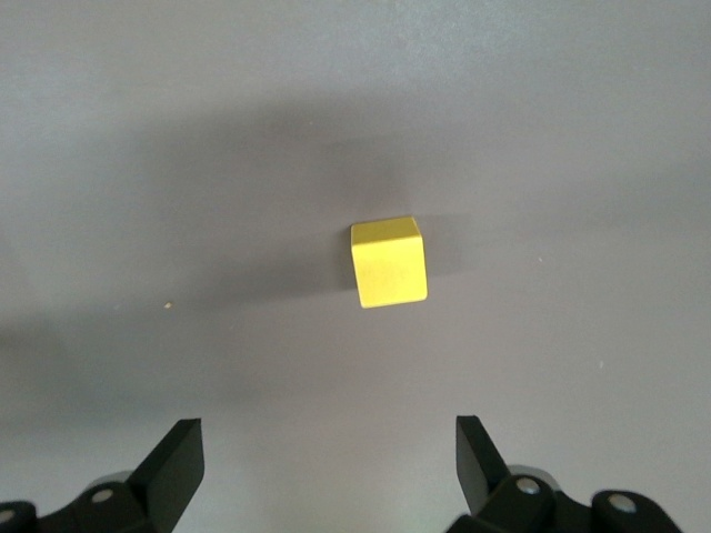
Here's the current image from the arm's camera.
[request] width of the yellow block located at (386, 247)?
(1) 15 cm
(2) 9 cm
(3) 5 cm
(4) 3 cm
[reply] 3
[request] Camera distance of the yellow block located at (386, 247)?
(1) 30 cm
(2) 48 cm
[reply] 1
